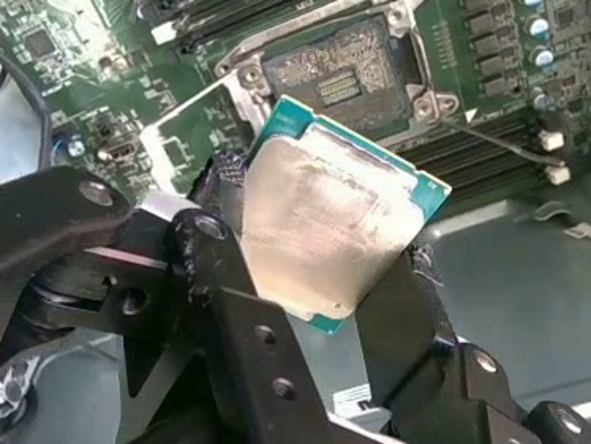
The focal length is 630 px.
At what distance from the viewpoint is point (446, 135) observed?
0.319 meters

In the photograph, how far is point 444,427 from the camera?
0.103m

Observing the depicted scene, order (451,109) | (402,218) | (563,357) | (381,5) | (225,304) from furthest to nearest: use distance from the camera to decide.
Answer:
(451,109), (381,5), (563,357), (402,218), (225,304)

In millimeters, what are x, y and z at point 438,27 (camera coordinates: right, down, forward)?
(65, -88, 294)

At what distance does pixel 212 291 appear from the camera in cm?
9.3

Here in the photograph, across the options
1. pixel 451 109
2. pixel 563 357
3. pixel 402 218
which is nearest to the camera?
pixel 402 218

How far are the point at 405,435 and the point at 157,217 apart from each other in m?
0.061

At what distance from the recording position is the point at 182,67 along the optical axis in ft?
0.987

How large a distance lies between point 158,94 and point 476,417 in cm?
24.8

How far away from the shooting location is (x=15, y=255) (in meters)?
0.081

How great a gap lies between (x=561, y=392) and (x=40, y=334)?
0.199m

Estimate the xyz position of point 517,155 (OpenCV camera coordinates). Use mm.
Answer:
(112, -33, 324)

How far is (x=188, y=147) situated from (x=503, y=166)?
161 millimetres

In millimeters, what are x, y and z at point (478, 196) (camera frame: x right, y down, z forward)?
(96, -13, 338)

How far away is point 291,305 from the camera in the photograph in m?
0.159

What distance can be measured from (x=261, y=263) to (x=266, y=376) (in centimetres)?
7.4

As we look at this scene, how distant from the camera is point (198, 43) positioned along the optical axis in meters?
0.290

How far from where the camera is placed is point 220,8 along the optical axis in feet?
0.934

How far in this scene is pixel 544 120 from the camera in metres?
0.300

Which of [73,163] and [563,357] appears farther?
[73,163]

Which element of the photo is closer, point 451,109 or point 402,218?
point 402,218

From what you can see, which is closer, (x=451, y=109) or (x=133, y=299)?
(x=133, y=299)

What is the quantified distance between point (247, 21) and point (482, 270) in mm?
161
